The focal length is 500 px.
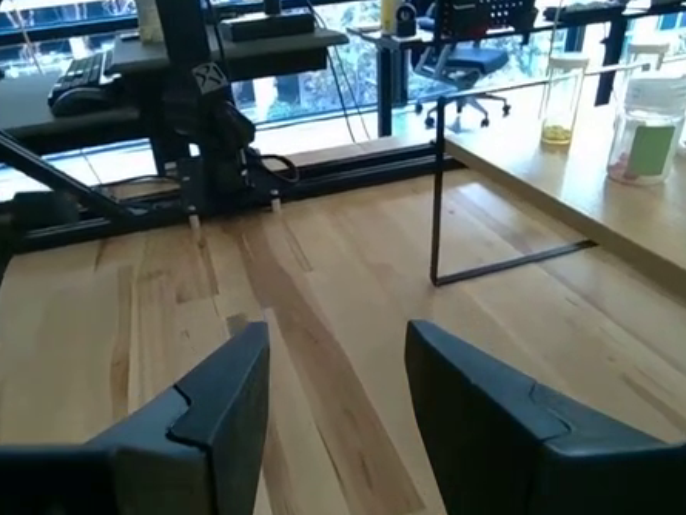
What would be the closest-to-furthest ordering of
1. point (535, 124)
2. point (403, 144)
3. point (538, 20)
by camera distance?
point (535, 124) < point (403, 144) < point (538, 20)

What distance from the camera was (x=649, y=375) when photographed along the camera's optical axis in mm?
388

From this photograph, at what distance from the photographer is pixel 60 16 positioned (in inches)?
106.87

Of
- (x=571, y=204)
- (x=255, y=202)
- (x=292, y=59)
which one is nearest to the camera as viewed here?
(x=571, y=204)

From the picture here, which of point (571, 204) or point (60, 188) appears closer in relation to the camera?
point (571, 204)

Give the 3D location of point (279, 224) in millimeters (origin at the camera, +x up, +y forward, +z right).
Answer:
(41, 615, -79)

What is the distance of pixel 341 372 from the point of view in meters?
0.395

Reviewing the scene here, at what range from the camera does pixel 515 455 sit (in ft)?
0.217

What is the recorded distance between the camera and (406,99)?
3545 millimetres

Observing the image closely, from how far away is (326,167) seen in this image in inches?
28.08

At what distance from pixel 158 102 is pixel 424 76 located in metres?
2.866

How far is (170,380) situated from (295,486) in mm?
141

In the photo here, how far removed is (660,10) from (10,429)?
310.4 cm

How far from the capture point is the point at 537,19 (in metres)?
2.332

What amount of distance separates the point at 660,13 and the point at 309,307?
2874 millimetres

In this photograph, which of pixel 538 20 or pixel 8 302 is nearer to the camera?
pixel 8 302

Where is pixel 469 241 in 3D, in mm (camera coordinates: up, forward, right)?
(18, 560, 136)

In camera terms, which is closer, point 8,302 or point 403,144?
point 8,302

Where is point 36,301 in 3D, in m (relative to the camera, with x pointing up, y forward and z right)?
(-0.046, 0.487, -0.317)

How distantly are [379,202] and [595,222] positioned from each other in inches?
15.04

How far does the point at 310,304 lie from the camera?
1.549 feet

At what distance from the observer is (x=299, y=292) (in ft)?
1.607

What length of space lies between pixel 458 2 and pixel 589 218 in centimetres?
213.9
